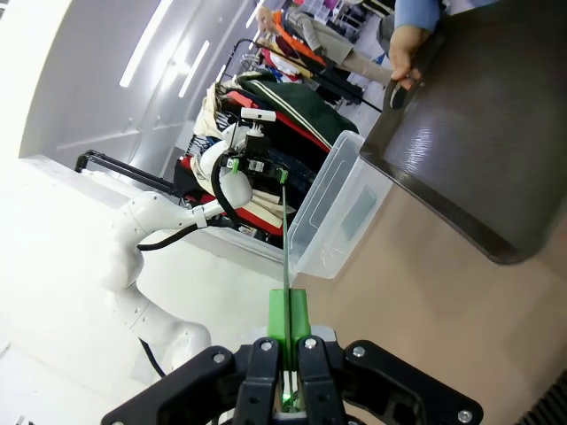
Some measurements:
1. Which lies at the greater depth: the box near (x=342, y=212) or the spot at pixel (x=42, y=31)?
The spot at pixel (x=42, y=31).
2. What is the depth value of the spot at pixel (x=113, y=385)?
2.25 m.
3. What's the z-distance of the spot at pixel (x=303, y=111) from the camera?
1.62 m.
